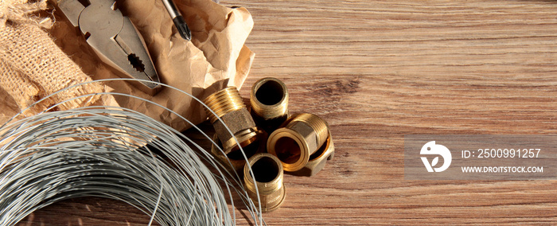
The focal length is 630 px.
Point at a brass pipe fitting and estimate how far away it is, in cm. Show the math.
Location: (231, 118)
Edge pixels: (219, 91), (243, 146)
Apparent size = sqrt((243 - 219)^2 + (146 - 91)^2) = 60 px
Physical size: about 3.7 cm
Depth = focal length * physical size / apparent size = 630 * 3.7 / 60 = 38.9 cm
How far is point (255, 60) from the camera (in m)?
0.46
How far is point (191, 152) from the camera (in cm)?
37.6
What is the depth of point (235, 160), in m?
0.40
